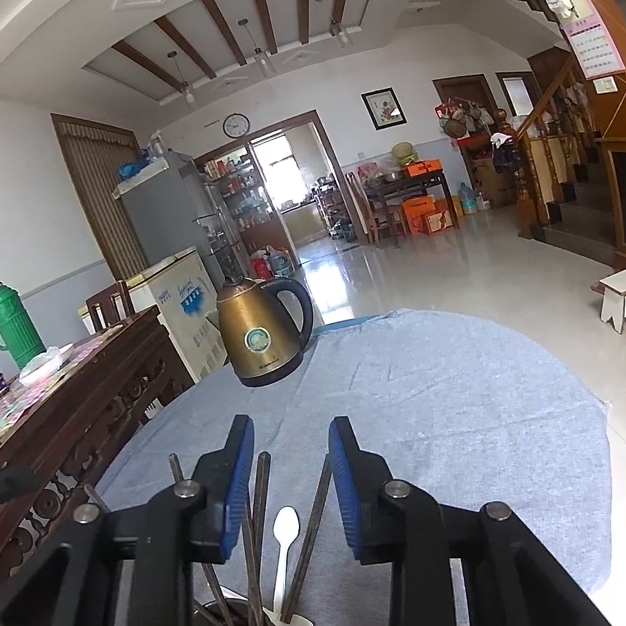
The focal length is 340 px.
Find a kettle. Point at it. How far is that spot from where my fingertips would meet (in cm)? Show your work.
Where the fingertips would meet: pixel (289, 427), depth ≈ 12.9 cm
Kettle: pixel (264, 343), depth ≈ 71.5 cm
Forward = object depth - fingertip depth = 71.5 - 12.9 = 58.6 cm
Right of the fingertips ≈ -4.8 cm
Down from the fingertips ≈ -1.5 cm
Distance = sqrt(forward^2 + right^2 + down^2) = sqrt(58.6^2 + (-4.8)^2 + (-1.5)^2) = 58.8 cm
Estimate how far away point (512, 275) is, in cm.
208.9
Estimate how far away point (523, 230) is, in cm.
259.8
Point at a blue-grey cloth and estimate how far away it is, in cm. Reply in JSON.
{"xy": [469, 411], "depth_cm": 41.8}
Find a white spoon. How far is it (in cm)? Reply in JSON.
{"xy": [285, 528], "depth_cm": 37.1}
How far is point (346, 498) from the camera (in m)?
0.085
